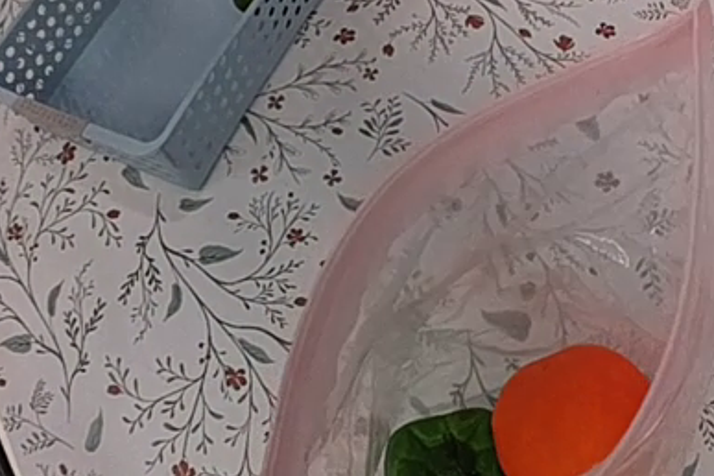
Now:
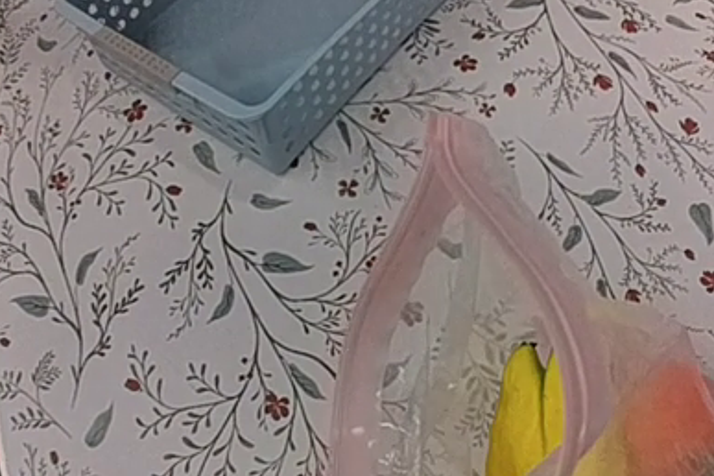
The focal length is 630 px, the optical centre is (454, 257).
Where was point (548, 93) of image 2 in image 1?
[424, 44]
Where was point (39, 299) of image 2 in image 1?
[22, 338]
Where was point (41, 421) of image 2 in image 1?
[46, 441]
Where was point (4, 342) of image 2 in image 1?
[1, 382]
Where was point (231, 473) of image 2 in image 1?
[210, 444]
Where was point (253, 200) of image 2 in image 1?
[181, 205]
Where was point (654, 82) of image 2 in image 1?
[524, 9]
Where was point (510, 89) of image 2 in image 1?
[388, 50]
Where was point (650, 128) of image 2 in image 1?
[526, 53]
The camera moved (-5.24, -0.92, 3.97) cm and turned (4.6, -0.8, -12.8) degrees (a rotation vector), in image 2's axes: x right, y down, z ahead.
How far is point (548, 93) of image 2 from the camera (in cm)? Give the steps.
Same point in image 1: (424, 44)
Lens distortion: too large to triangulate
Estimated depth ≈ 44.7 cm
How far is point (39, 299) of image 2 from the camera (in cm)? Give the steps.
Same point in image 1: (22, 338)
Lens distortion: too large to triangulate
Estimated depth ≈ 35.0 cm
